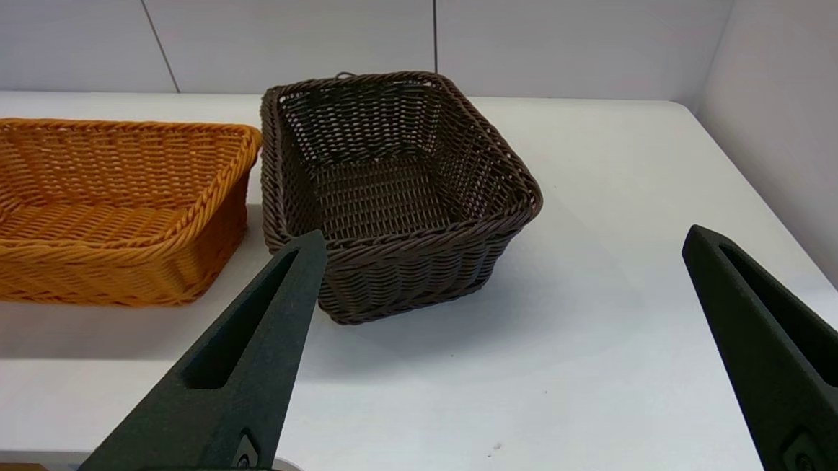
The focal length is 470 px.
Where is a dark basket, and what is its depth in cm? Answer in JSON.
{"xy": [391, 187], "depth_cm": 51.0}
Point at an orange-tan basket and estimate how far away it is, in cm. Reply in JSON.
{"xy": [113, 209], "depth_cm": 48.2}
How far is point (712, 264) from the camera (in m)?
0.11
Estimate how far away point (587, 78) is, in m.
0.71
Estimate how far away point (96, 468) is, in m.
0.06
